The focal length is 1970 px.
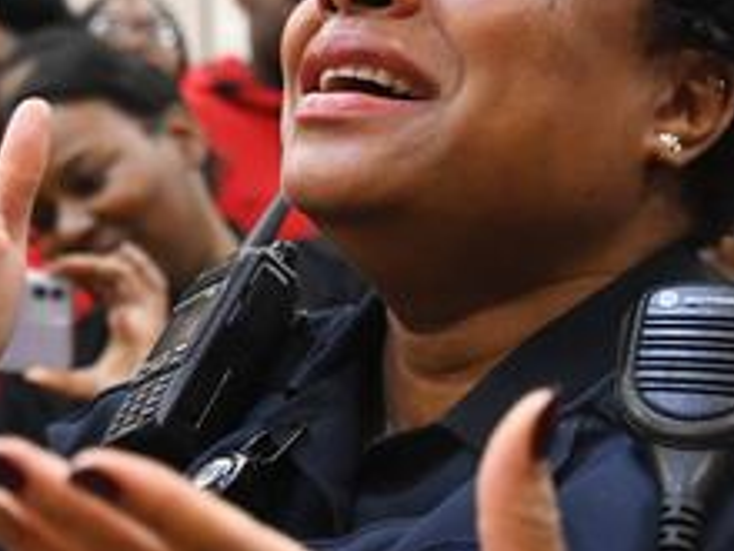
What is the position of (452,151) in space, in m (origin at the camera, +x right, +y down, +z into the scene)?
(0.06, -0.08, 1.35)

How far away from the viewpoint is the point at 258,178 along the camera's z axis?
3.67 m

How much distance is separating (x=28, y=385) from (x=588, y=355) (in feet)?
3.52

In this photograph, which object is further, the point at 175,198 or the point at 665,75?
the point at 175,198

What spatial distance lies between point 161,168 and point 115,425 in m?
1.11

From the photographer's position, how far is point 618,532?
3.78 feet

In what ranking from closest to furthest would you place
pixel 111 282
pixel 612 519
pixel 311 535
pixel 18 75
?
pixel 612 519, pixel 311 535, pixel 111 282, pixel 18 75

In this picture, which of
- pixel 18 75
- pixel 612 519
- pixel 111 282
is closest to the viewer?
pixel 612 519

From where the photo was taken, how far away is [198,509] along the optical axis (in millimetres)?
750

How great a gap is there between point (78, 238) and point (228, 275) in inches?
39.1

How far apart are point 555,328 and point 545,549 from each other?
59 cm

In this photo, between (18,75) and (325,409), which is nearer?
(325,409)

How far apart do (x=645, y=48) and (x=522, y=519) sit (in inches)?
27.1

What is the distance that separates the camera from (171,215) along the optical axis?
2514 mm

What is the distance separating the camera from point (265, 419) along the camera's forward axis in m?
1.46

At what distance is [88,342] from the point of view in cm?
253

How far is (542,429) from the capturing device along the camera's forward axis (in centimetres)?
80

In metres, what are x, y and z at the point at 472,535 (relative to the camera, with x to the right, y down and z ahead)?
(0.06, 0.16, 1.20)

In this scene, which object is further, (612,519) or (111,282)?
(111,282)

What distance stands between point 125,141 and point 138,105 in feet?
0.27

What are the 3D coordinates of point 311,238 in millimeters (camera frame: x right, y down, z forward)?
(-69, -46, 2478)

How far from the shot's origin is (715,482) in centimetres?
114

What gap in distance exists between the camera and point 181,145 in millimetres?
2625
